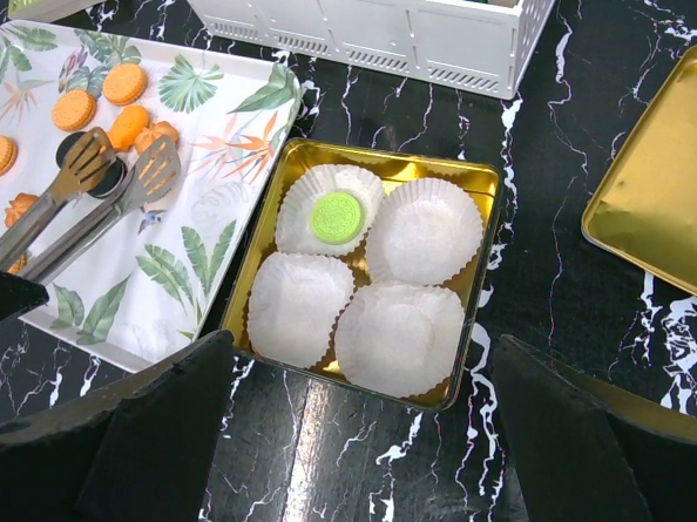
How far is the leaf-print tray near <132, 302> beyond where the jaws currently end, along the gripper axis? Looks like 6.9 inches.
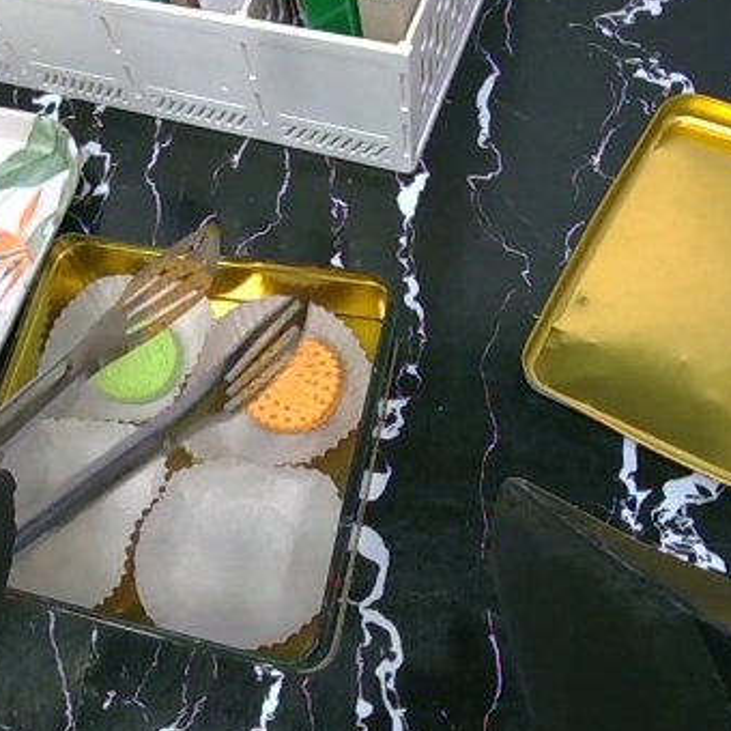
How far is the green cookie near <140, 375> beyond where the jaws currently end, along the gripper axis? Looks like 7.7 inches.
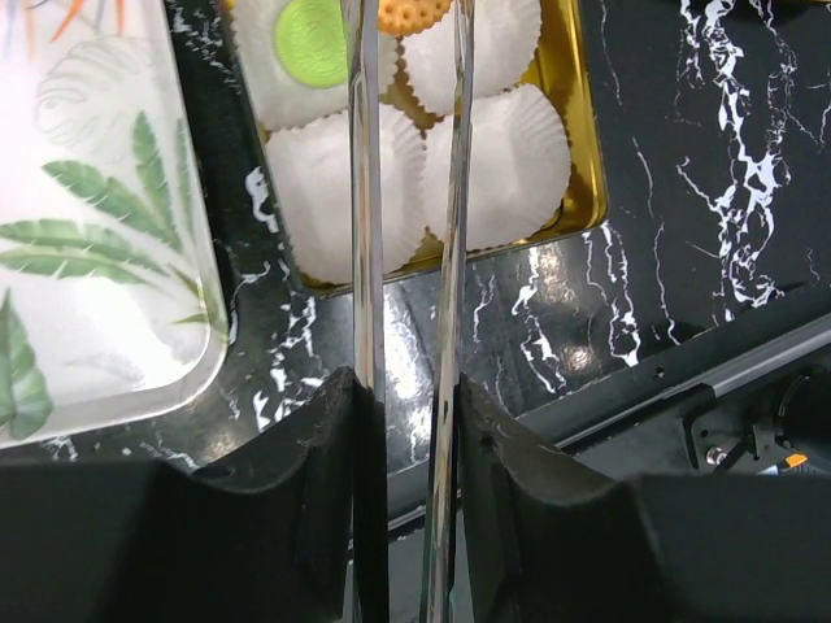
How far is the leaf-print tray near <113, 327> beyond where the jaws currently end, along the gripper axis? Looks like 3.3 inches.
